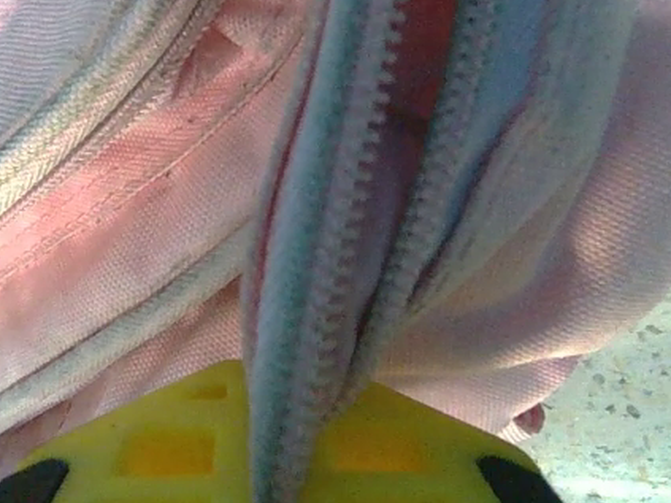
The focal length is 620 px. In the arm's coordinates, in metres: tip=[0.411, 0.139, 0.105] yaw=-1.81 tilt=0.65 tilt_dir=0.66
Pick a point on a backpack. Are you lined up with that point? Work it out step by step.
Backpack: pixel (224, 146)
Spot straight below the gripper: (285, 379)
Offset right in the image ≈ -0.025 m
Offset up in the image ≈ 0.035 m
Image right, in the arm's axes = (cos(yaw), sin(yaw)) = (cos(-1.81), sin(-1.81)) = (-0.237, -0.972)
Image up, in the arm's axes = (-sin(yaw), cos(yaw)) = (0.972, -0.237)
Move = offset right × image right + offset up × image up = -0.025 × (-0.237, -0.972) + 0.035 × (0.972, -0.237) = (0.040, 0.016) m
Goal = tip + move = (0.411, 0.139) + (0.040, 0.016) = (0.451, 0.155) m
Distance to move = √(0.040² + 0.016²) = 0.043 m
Lined up (within 0.02 m)? 0.043 ≥ 0.02, so no
